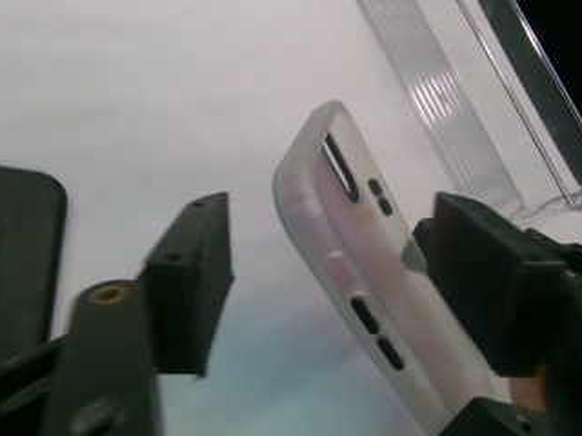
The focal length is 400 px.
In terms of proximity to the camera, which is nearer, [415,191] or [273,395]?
[273,395]

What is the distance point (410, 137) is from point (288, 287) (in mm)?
175

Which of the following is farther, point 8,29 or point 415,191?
point 415,191

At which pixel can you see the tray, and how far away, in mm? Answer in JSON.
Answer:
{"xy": [497, 109], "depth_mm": 404}

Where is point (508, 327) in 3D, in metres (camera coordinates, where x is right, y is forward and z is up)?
(0.043, 0.077, -0.022)

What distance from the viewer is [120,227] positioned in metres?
0.18

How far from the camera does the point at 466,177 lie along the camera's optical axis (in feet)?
1.10

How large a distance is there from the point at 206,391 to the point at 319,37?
0.26 metres

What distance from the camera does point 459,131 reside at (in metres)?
0.35

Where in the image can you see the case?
(361, 253)

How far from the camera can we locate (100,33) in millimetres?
208

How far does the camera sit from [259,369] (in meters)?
0.19

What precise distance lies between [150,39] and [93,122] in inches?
2.63

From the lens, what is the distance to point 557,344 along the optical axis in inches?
2.81

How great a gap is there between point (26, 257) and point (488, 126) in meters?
0.39

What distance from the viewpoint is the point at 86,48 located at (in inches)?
7.92

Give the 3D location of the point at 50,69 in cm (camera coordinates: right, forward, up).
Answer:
(-11.6, 18.8, 7.2)

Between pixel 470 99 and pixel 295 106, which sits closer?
pixel 295 106

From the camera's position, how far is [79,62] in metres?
0.20
